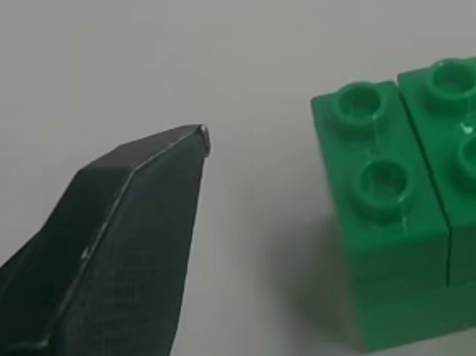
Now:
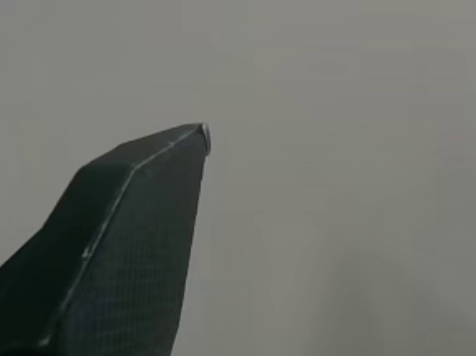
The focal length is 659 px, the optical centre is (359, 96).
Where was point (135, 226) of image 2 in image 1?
on the gripper
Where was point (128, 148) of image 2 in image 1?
on the gripper
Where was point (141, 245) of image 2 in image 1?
on the gripper
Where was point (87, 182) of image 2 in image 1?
on the gripper
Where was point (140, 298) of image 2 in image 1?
on the gripper
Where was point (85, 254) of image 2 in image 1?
on the gripper
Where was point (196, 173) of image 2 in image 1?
on the gripper
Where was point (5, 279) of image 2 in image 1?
on the gripper
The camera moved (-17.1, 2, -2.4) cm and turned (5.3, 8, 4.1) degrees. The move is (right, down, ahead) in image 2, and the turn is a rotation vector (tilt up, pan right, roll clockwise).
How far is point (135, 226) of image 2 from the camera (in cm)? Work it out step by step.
Match in image 1: it moves with the camera, so can't triangulate
Depth ≈ 7.2 cm
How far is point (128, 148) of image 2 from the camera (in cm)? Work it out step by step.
Match in image 1: it moves with the camera, so can't triangulate
Depth ≈ 8.4 cm
